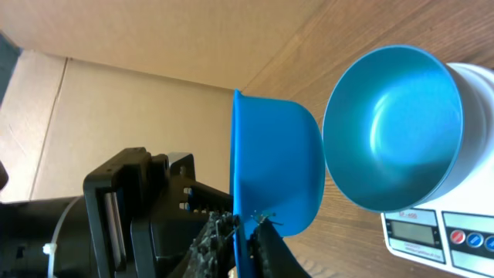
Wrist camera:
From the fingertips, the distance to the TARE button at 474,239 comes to 10.5 inches.
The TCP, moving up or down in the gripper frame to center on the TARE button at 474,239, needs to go 4.5 inches down.
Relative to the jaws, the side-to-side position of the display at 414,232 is 7.7 inches right.
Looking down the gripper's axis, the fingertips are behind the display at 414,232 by 5.8 inches.
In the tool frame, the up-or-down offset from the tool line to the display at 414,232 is 5.9 inches down.
